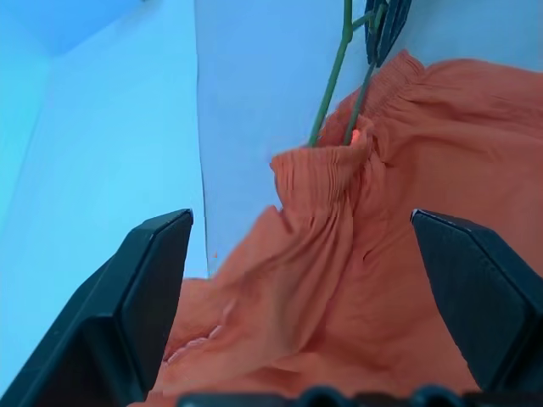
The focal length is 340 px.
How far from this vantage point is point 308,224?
23.5cm

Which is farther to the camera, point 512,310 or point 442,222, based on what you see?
point 442,222

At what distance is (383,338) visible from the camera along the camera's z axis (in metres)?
0.213

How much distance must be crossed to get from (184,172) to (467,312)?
1.160 ft

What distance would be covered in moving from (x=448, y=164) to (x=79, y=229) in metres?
0.441

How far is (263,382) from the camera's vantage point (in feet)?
0.715

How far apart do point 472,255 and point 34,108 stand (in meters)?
0.804

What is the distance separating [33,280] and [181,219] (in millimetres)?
473

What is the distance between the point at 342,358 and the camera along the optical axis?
0.718ft

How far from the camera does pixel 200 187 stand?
1.213 ft

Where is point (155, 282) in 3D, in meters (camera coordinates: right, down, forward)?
(-0.025, 0.017, 0.073)

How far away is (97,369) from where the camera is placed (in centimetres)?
6.0

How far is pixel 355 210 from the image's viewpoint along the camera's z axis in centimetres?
25.1

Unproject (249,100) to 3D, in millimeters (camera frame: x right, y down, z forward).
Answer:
(-24, -122, 393)

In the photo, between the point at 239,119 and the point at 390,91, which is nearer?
the point at 390,91

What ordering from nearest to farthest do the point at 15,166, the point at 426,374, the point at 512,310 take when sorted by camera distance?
the point at 512,310, the point at 426,374, the point at 15,166

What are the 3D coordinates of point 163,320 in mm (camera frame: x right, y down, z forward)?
(-25, 27, 78)

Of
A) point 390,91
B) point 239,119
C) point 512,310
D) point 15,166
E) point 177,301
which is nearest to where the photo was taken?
point 512,310

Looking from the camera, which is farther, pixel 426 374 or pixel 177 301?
pixel 426 374

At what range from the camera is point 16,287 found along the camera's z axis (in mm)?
461

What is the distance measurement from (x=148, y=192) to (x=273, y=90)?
0.634ft

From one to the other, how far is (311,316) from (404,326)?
0.059 meters

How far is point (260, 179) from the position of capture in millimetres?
334
